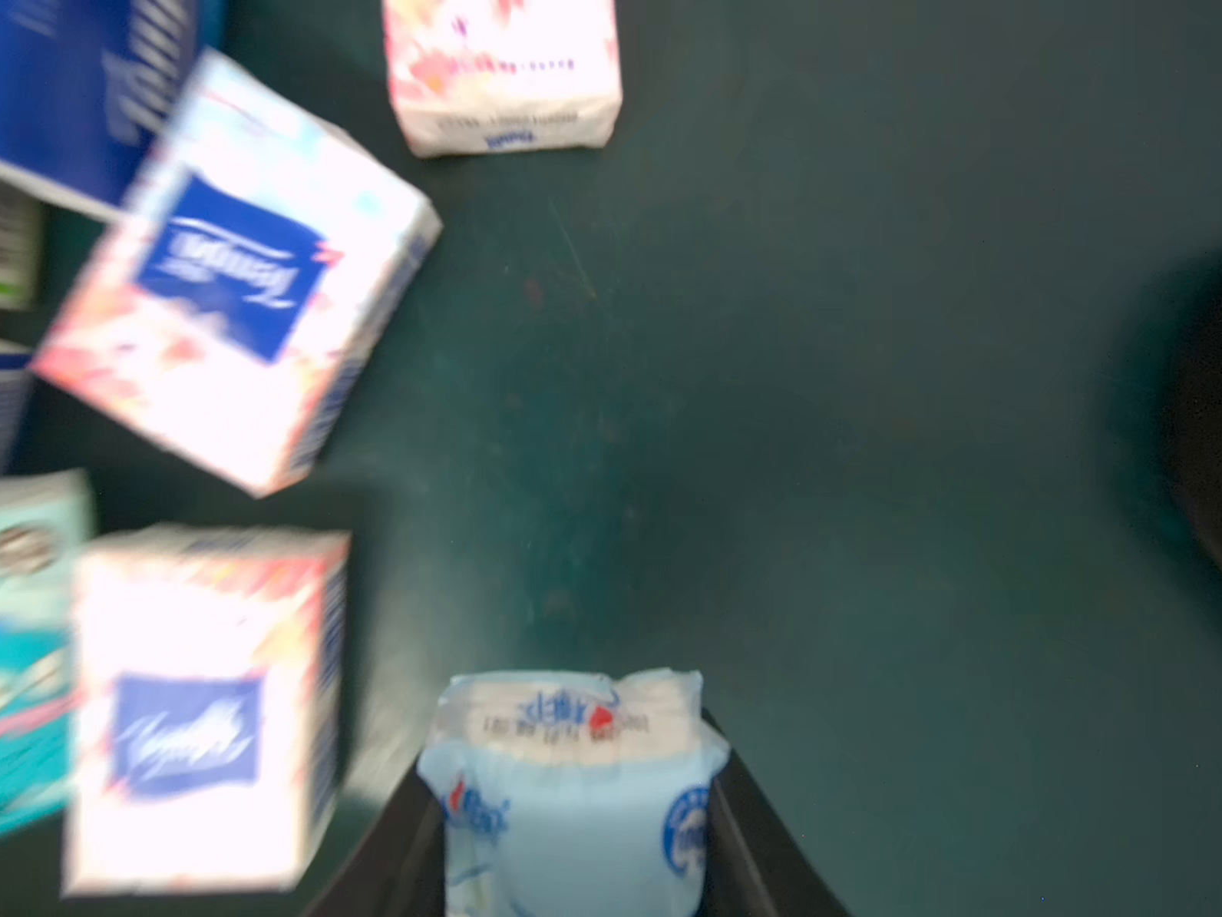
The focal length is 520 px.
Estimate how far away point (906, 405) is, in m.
0.177
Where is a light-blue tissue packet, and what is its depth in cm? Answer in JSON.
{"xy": [571, 766], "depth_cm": 6.7}
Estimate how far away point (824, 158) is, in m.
0.169
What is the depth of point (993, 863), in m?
0.192
